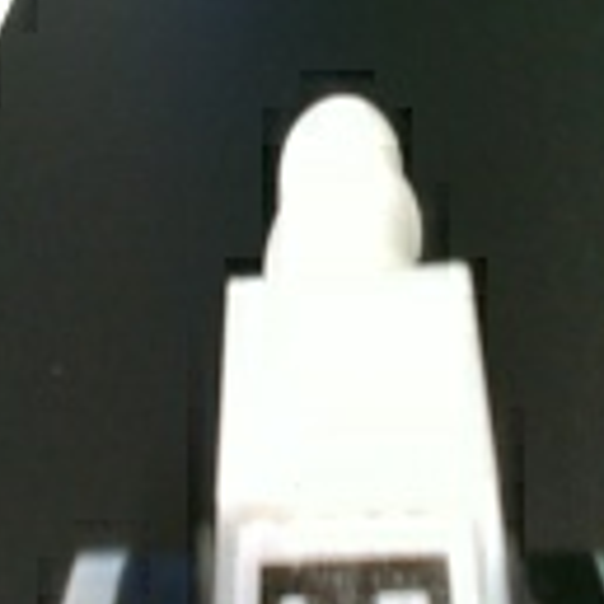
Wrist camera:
Operator: how much further is the surface at (110, 493) than the surface at (339, 503) from the cam
Measure in cm. Digits only.
Robot: 4.3
Operator: depth of the surface at (498, 362)
Measure in cm. Digits only.
Robot: 12.6
Operator: What is the distance between the camera and the surface at (559, 250)? Measure in cm. Digits only.
Robot: 13.6
Operator: Looking at this photo, what's the depth of the surface at (53, 376)? Measure in cm. Digits only.
Robot: 12.9
